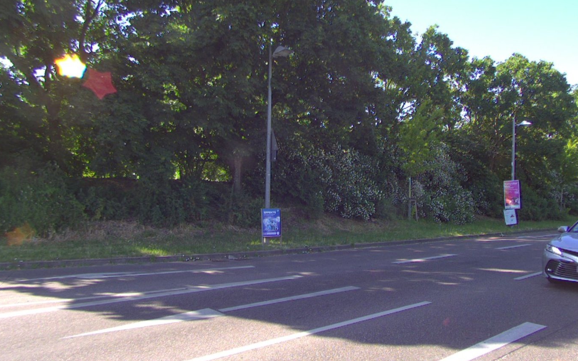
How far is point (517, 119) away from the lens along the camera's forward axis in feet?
93.7

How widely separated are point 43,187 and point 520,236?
20144 mm

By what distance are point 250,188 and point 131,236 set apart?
6739 millimetres

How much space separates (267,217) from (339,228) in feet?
19.0

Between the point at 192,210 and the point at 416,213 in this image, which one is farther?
the point at 416,213

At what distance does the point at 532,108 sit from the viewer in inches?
1198

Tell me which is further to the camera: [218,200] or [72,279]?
[218,200]

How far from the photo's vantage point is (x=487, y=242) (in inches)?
657

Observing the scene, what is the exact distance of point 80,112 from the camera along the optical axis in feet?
38.2

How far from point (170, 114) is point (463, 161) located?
24.6m

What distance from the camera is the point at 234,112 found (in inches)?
552

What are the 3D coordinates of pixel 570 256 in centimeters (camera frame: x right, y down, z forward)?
(500, 130, 760)

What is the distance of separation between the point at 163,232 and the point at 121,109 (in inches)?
162

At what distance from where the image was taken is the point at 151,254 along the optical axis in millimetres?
10721

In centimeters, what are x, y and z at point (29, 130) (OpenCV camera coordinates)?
(-881, -163, 1415)

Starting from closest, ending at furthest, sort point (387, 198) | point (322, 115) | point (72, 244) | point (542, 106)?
1. point (72, 244)
2. point (322, 115)
3. point (387, 198)
4. point (542, 106)

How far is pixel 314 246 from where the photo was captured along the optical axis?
1356 cm

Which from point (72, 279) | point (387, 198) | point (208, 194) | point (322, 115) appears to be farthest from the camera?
point (387, 198)

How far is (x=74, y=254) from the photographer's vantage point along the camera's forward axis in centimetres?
997

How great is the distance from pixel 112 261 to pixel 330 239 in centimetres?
752

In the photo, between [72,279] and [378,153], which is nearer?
[72,279]

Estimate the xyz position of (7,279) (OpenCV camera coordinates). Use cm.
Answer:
(-533, 182, 776)

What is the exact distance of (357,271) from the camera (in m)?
9.25
